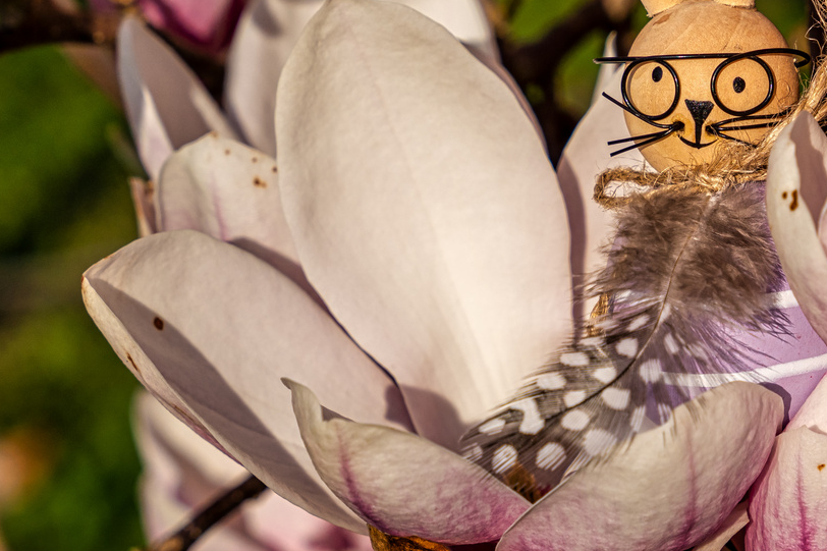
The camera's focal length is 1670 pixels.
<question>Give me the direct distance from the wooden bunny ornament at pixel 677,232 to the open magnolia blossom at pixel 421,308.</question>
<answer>57 mm</answer>
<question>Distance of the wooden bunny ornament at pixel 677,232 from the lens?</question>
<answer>298 mm</answer>
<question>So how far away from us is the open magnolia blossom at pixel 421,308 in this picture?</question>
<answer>322 mm</answer>
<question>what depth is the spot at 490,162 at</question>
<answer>321 mm</answer>
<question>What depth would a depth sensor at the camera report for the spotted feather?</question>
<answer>296 mm</answer>
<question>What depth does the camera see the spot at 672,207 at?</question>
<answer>299 mm</answer>
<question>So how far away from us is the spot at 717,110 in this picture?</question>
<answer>284 mm</answer>
